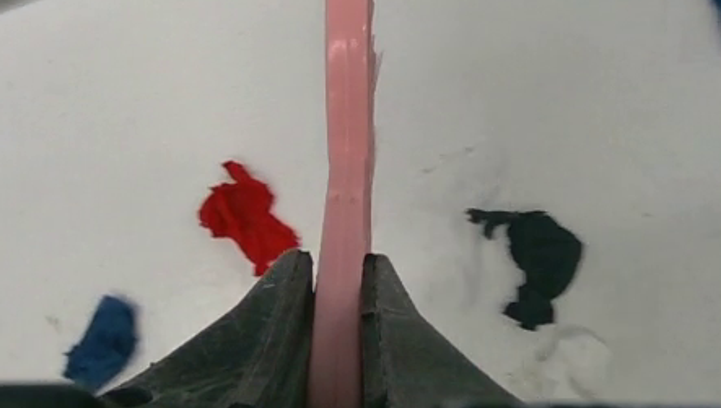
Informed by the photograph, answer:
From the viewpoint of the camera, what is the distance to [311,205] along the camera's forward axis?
0.460 meters

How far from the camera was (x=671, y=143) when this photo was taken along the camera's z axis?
1.434 ft

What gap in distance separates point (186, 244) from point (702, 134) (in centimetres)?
33.7

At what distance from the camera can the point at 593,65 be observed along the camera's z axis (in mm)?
449

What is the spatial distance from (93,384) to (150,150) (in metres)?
0.156

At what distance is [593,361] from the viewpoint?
42.7 cm

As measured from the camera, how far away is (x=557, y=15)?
456mm

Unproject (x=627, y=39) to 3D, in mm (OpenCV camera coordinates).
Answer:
(172, -106, 448)

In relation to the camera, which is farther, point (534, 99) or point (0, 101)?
point (0, 101)

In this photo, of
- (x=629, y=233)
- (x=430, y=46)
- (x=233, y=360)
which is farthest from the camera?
(x=430, y=46)

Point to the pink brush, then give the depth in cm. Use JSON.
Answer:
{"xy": [344, 96], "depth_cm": 15.5}

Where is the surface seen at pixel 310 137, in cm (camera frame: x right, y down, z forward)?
(-3.3, -4.4, 46.5)

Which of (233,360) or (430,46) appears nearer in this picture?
(233,360)

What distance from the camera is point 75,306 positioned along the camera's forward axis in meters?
0.469

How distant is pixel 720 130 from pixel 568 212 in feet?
0.351

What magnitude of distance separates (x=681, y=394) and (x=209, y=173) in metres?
0.325

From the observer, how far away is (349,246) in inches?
5.49

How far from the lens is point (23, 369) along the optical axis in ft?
1.537
